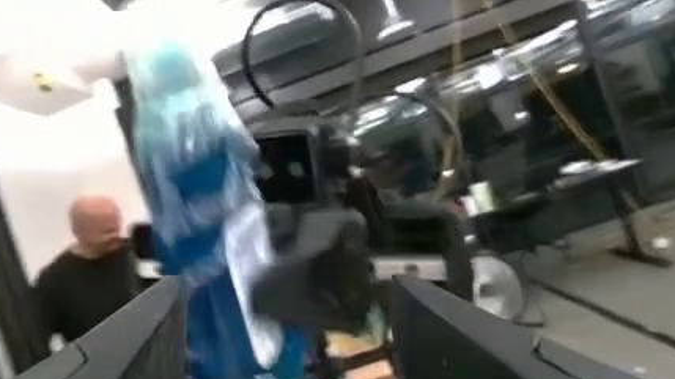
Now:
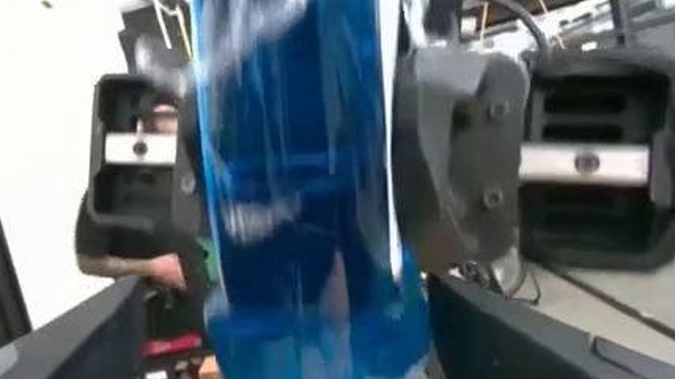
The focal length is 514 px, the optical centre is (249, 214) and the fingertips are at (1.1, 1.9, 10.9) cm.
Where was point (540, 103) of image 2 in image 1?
[391, 229]
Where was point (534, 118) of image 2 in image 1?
[388, 238]
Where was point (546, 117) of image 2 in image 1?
[396, 236]
